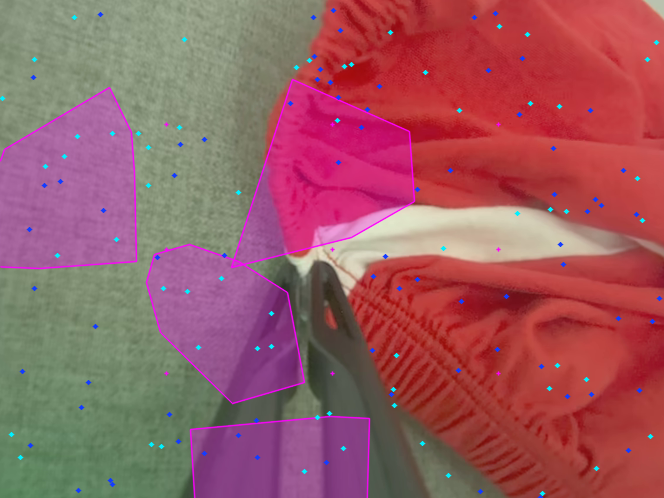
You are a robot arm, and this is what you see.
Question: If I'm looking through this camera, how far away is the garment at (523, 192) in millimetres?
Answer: 136 mm

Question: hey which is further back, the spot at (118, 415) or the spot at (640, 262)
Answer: The spot at (640, 262)

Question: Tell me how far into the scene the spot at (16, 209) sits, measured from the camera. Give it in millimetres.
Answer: 76 mm

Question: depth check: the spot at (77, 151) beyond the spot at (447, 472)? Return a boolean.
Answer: False

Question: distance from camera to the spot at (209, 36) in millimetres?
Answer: 107 mm

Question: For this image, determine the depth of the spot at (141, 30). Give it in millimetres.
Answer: 97 mm

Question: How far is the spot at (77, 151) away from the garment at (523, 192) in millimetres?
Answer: 125 mm

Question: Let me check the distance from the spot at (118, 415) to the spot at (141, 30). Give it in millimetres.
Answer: 87 mm

